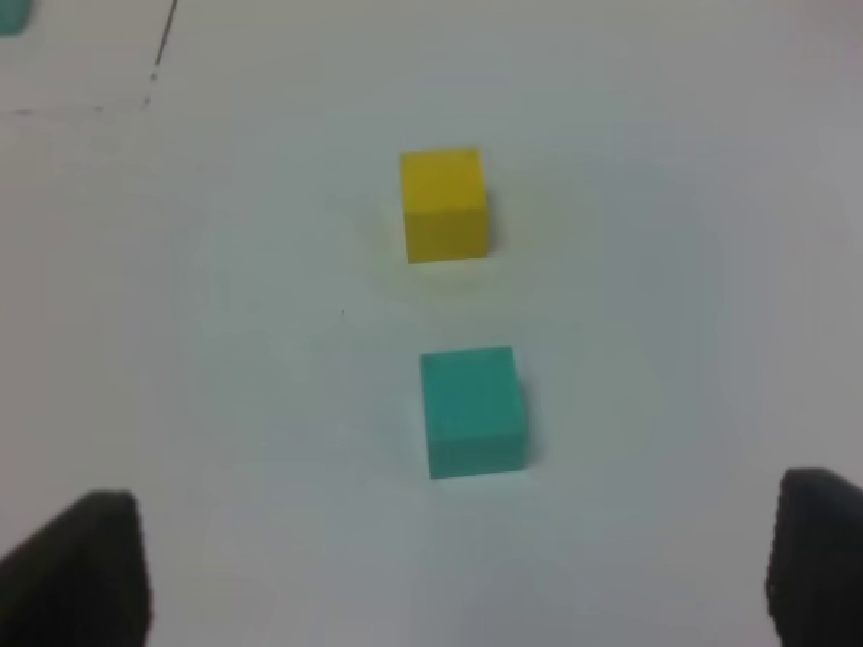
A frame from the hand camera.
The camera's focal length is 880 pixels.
Comparing the teal cube at x=470, y=411 with the yellow cube at x=444, y=205, the fingertips are nearer to the teal cube.
